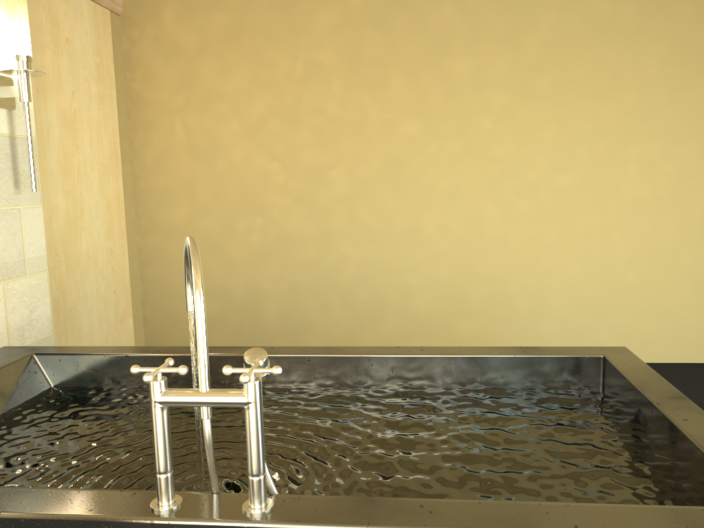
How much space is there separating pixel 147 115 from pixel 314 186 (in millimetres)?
1314

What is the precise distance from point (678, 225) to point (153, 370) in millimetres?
3956

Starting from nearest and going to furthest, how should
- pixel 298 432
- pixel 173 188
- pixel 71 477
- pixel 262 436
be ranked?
pixel 262 436 → pixel 71 477 → pixel 298 432 → pixel 173 188

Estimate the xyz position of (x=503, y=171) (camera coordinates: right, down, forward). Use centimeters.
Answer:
(103, -57, 415)

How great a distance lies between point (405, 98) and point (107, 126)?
2.02 meters

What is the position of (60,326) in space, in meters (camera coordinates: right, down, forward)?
(-1.68, 0.41, 3.52)

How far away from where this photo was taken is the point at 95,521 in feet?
3.37

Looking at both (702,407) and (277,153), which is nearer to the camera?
(702,407)

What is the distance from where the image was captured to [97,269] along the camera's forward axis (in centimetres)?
392

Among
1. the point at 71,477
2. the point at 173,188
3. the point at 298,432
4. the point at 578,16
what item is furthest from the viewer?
the point at 173,188

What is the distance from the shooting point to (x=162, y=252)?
449 centimetres

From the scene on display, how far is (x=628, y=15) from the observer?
3.94m

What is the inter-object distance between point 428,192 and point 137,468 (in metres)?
3.10

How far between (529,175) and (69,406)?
10.6 feet

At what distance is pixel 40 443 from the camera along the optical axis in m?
1.61

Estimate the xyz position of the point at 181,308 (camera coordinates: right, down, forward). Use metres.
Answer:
(-1.27, 0.40, 4.53)

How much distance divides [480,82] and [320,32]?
114 cm

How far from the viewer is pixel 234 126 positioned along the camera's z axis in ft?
14.2

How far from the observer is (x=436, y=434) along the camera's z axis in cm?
159

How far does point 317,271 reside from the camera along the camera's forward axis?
14.4 ft

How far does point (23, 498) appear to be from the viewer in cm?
110

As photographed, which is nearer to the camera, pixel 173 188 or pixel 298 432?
pixel 298 432

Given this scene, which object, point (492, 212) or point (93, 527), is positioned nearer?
point (93, 527)
